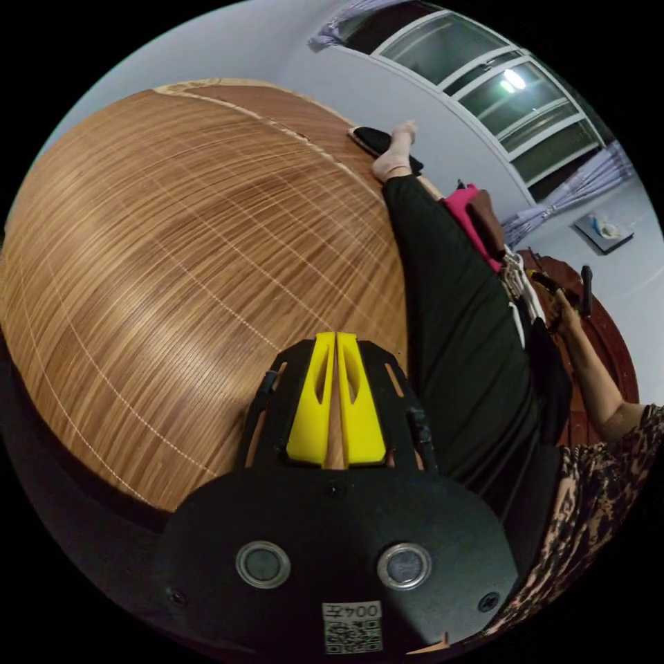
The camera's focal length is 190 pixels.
(1) Tell me which of point (x=389, y=294) and point (x=289, y=508) is more distant from the lens. Tell me briefly.
Solution: Point (x=389, y=294), I'd say.
(2) Pick the farther one: point (x=466, y=380) or point (x=267, y=351). Tell me briefly.
Solution: It would be point (x=466, y=380).
(3) Which is further off, point (x=200, y=218) or point (x=410, y=214)? Tell me briefly.
Solution: Point (x=410, y=214) is further away.
(4) I need the actual distance from point (x=410, y=214) to point (x=389, y=294), not the on-screen one. Answer in millimeters. Tell me briefly.
Solution: Approximately 296 millimeters.
(5) Estimate the distance from the camera to point (x=479, y=235). Answer in millimeters. Tell me briefly.
Solution: 565 millimeters from the camera.
(6) Roughly how far is point (x=466, y=380) from point (x=479, y=235) in the actual scene? Answer in millimeters. Tell me briefly.
Solution: Somewhere around 603 millimeters.
